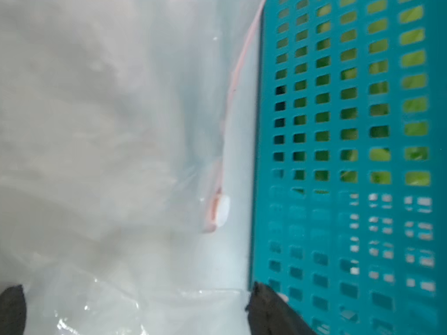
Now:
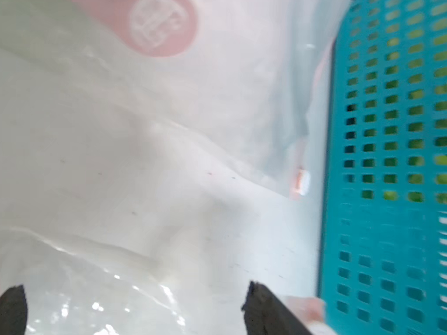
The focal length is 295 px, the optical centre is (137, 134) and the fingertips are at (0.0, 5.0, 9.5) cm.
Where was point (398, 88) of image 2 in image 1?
[330, 66]
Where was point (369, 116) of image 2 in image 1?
[299, 101]
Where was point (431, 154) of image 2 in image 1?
[366, 147]
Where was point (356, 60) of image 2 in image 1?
[286, 33]
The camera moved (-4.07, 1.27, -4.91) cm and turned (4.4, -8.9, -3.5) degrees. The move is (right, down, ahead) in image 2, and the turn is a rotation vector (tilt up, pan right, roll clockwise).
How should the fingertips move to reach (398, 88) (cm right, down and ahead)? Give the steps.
In image 1: (330, 66)
Lens distortion: small
With the camera's turn undone = (330, 66) rotated by (-4.4, 8.9, 3.5) degrees = (404, 97)
Shift in y = 97 - 88 = 9 px, too small to triangulate
Estimated depth ≈ 20.4 cm
Right of the camera ≈ 18.2 cm
Down from the camera ≈ -3.0 cm
Offset = (right, down, depth) - fingertips = (18.2, -3.0, 20.4) - (0.0, 5.0, 9.5) = (18.2, -8.0, 10.9) cm
Would the fingertips close on that exact spot? no
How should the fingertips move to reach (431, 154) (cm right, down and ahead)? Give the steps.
In image 1: (366, 147)
Lens distortion: small
With the camera's turn undone = (366, 147) rotated by (-4.4, 8.9, 3.5) degrees = (451, 191)
Shift in y = 191 - 154 = 37 px
Pixels from centre = 191 - 134 = 57 px
Depth = (focal length × move down - pixels from centre × move ahead) / shift = (295 × 1.27 - 57 × (-4.91)) / 37 = (374.65 - (-279.87)) / 37 = 654.52 / 37 = 17.7 cm
Right of the camera ≈ 17.8 cm
Down from the camera ≈ 1.1 cm
Offset = (right, down, depth) - fingertips = (17.8, 1.1, 17.7) - (0.0, 5.0, 9.5) = (17.8, -3.9, 8.2) cm
Would the fingertips close on that exact spot? no
